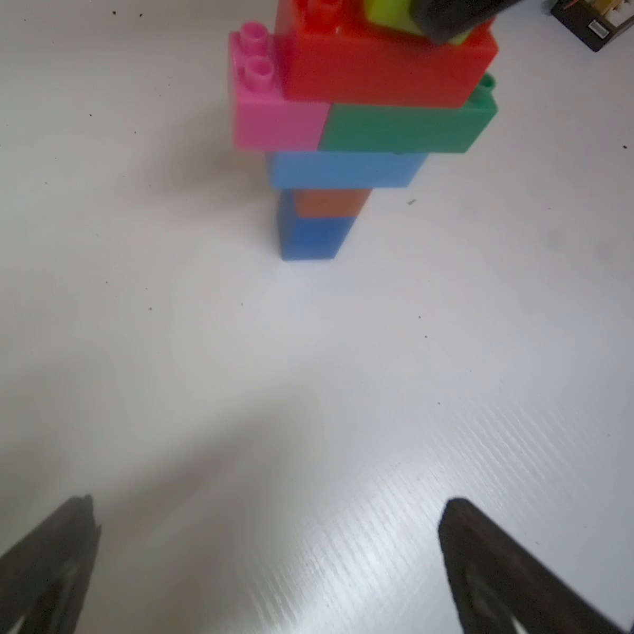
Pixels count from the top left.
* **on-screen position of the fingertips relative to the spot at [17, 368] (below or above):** below
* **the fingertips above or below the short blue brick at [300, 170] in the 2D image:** below
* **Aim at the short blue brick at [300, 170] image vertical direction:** up
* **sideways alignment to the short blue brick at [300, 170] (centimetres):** right: 1.2
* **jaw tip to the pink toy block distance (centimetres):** 10.9
